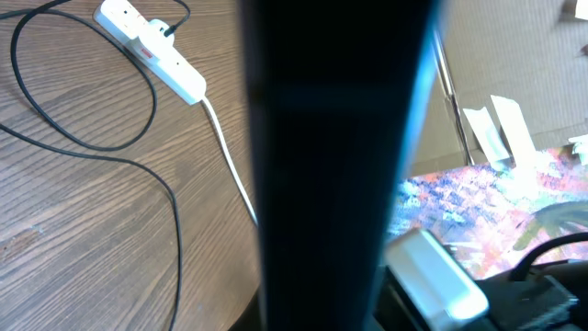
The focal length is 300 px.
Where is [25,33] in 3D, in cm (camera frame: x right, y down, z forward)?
(-33.6, -16.5, 36.9)

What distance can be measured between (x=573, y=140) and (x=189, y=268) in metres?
0.969

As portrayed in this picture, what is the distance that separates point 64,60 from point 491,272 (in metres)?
1.295

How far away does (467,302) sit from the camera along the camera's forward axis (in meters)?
0.114

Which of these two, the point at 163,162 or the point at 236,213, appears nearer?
the point at 163,162

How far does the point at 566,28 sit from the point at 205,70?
0.826 m

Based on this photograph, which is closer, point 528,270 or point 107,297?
point 528,270

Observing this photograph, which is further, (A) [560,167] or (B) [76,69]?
(A) [560,167]

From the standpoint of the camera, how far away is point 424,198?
3.288 ft

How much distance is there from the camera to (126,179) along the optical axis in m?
0.435

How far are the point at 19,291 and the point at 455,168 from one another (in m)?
0.983

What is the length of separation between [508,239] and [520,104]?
0.459 metres

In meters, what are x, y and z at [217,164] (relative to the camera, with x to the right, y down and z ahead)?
(-0.157, -0.004, 0.604)

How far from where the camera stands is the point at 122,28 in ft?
1.473

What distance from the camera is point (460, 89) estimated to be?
0.809m

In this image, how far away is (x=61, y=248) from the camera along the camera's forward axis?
34.8 centimetres

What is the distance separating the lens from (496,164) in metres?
0.875

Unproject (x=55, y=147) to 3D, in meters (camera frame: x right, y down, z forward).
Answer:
(-0.297, -0.023, 0.367)

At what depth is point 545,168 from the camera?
83.1 cm

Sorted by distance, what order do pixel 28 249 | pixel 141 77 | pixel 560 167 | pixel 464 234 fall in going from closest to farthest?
pixel 28 249
pixel 141 77
pixel 560 167
pixel 464 234

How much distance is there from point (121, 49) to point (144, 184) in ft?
0.726

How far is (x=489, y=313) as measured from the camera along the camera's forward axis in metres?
0.114

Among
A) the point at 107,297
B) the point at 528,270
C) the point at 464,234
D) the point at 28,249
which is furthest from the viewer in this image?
the point at 464,234
